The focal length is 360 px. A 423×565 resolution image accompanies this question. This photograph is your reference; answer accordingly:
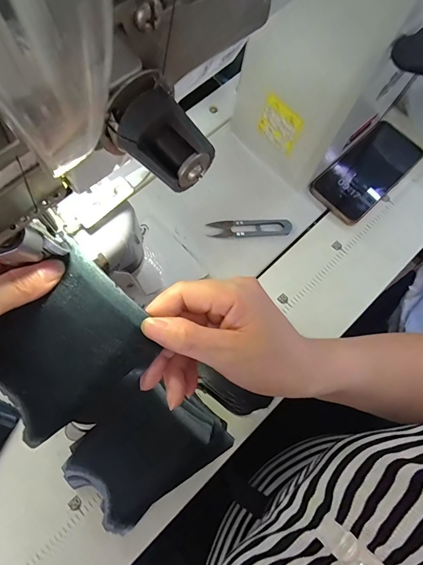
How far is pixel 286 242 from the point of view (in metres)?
0.439

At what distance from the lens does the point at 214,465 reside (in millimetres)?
356

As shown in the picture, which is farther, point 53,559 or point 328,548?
point 53,559

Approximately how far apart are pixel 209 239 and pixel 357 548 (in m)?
0.315

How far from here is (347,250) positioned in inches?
17.39

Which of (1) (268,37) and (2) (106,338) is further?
(1) (268,37)

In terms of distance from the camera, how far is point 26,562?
0.325 metres

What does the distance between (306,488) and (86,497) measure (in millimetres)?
219

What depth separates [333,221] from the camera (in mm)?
450

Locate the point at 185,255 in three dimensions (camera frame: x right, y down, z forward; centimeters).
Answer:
(-3.1, -3.2, 42.3)

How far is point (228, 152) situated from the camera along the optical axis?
1.492 feet

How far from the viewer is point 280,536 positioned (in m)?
0.231

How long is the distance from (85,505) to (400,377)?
31.2 centimetres

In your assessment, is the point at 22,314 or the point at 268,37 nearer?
the point at 22,314

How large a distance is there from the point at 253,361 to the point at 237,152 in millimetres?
317

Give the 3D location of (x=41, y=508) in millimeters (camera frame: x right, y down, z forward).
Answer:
(-163, 218, 341)

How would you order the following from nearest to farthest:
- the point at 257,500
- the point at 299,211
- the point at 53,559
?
the point at 53,559, the point at 257,500, the point at 299,211

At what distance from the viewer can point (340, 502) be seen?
22.6cm

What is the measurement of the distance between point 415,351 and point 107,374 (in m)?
0.266

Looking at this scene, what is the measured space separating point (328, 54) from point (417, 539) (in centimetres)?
34.4

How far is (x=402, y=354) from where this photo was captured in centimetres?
30.9

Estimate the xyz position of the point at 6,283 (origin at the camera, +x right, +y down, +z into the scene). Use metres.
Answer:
(-0.113, 0.000, 0.196)

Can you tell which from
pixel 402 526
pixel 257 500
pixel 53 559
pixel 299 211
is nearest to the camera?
pixel 402 526
